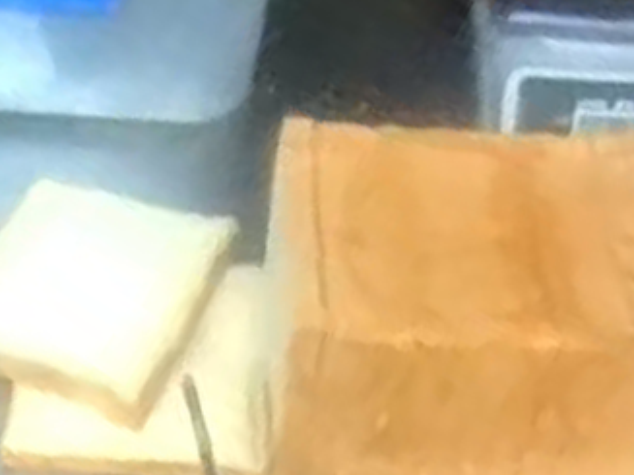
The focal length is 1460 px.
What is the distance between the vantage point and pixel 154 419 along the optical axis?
0.628m

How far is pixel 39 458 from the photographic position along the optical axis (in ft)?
2.029

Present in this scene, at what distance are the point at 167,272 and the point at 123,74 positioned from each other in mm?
148

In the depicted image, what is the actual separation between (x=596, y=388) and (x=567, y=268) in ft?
0.161

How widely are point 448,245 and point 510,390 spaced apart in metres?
0.062

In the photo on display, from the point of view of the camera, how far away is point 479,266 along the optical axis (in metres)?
0.591

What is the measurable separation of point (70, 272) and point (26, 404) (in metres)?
0.070

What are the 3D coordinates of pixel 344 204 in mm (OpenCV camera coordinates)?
(10, -13, 603)

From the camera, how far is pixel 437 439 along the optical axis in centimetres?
61.0

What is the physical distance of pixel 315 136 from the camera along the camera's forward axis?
62.7 centimetres

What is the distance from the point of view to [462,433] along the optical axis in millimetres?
608

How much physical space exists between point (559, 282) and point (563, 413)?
0.052 meters

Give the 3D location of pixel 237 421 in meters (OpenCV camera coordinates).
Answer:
(-0.035, 0.080, 0.639)

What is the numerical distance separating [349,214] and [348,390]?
0.072 m

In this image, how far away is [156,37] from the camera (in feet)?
2.332

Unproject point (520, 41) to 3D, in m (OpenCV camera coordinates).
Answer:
(0.096, -0.094, 0.723)

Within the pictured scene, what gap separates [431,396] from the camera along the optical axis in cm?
57.8

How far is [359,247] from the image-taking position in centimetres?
58.6
